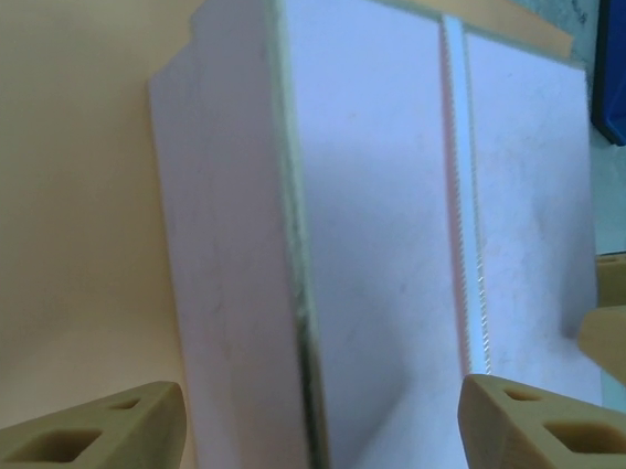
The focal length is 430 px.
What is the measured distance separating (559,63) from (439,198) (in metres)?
0.08

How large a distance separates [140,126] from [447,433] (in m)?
0.12

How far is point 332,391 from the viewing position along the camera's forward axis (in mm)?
84

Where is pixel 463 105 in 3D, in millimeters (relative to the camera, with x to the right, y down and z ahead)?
(39, -33, 111)

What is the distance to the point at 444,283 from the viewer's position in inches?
4.15

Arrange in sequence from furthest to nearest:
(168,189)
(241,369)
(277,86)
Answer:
1. (168,189)
2. (241,369)
3. (277,86)

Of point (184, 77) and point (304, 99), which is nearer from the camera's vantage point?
point (304, 99)

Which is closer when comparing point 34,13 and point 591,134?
point 34,13

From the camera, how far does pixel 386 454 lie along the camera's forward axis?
92mm

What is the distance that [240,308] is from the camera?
96mm

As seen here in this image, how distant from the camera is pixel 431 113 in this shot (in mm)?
103

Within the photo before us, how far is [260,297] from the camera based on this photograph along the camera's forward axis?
89 mm

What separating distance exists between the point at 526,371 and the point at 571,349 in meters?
0.03

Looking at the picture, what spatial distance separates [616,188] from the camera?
0.39 m

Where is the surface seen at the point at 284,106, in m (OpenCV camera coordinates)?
(-0.005, -0.023, 0.078)

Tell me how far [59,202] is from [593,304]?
0.595 feet

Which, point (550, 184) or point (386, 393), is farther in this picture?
point (550, 184)

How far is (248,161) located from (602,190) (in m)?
0.39

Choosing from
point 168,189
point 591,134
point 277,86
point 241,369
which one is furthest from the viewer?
point 591,134

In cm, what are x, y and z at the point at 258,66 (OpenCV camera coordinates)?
(-1.0, -3.1, 8.0)

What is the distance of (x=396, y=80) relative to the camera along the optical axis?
0.314 ft

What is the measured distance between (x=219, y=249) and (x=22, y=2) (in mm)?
83

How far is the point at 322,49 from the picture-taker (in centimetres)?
8.3
